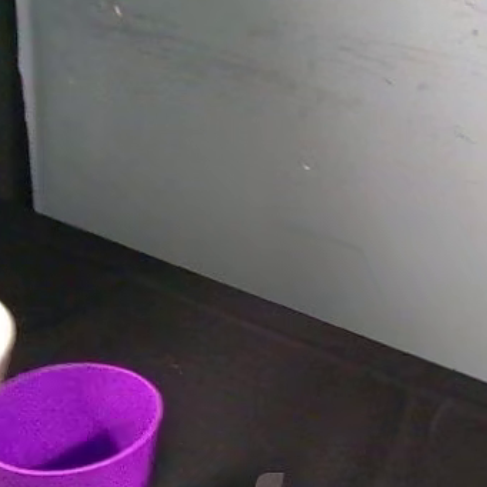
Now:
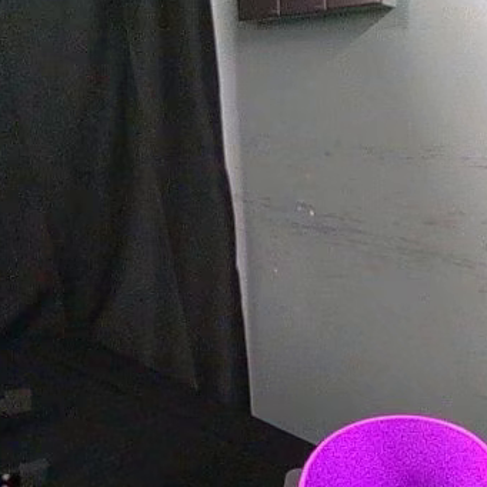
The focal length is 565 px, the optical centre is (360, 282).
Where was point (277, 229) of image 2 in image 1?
[74, 28]
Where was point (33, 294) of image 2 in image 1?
out of view
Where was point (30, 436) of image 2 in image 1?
out of view
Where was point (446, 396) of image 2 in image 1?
[257, 229]
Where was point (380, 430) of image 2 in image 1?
moved
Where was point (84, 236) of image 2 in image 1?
out of view
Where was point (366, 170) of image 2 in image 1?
out of view
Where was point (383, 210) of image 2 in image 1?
[202, 14]
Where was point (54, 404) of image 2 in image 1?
out of view
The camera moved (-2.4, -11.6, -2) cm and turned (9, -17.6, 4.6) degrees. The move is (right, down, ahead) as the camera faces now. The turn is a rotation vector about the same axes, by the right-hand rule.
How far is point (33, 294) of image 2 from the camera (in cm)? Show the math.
Match in image 1: out of view, so can't triangulate
Depth ≈ 84.1 cm
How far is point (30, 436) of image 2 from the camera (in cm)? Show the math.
Match in image 1: out of view, so can't triangulate
Depth ≈ 61.0 cm
